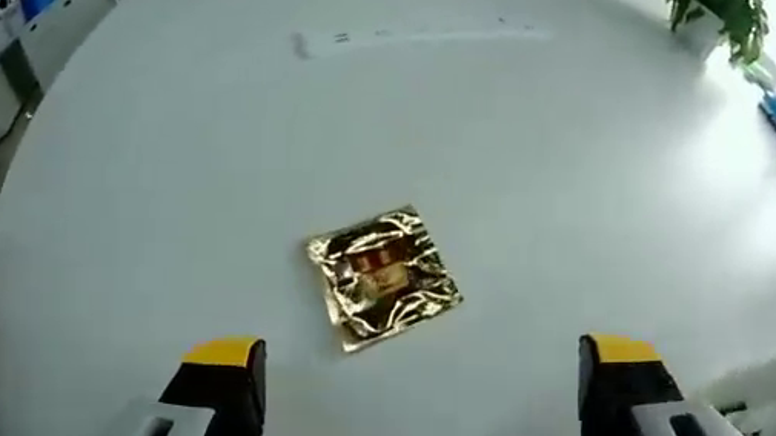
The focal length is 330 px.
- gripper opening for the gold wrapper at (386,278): 62mm.
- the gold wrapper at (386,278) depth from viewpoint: 158mm.
